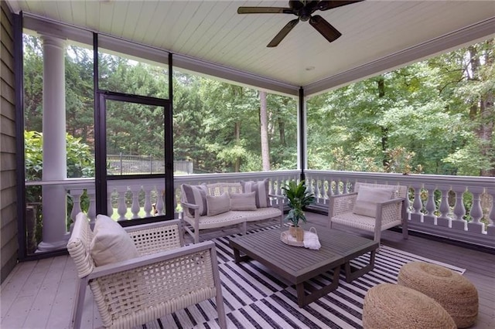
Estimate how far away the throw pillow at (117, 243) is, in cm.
133.5
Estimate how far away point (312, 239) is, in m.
2.264
